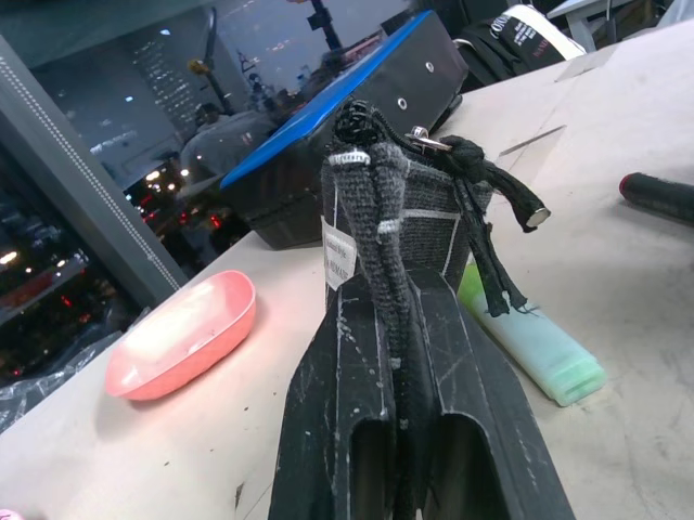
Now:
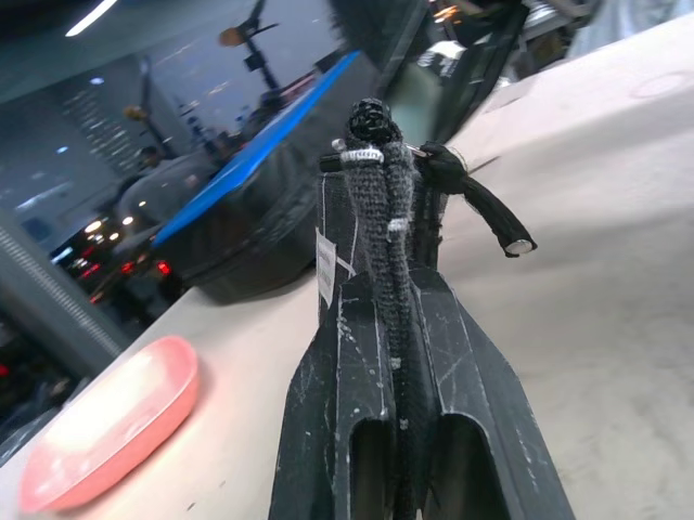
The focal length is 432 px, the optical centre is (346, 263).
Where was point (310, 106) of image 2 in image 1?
[379, 63]
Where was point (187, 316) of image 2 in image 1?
[244, 256]
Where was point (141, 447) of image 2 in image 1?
[205, 359]
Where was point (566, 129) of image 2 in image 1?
[638, 101]
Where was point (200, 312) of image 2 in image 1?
[257, 253]
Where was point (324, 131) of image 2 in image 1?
[391, 89]
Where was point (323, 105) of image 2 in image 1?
[391, 63]
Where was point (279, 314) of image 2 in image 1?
hidden
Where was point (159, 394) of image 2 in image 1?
[220, 319]
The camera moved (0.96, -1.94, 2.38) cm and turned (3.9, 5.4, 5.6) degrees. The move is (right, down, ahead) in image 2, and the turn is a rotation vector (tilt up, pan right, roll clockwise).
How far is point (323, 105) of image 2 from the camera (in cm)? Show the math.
In image 1: (391, 63)
Lens distortion: small
With the camera's turn undone = (391, 63) rotated by (-3.9, -5.4, -5.6) degrees = (332, 97)
Disparity in x = 332 - 323 = 9 px, too small to triangulate
Depth ~ 47.7 cm
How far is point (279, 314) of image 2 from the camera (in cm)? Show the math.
In image 1: hidden, so can't triangulate
Depth ~ 40.4 cm
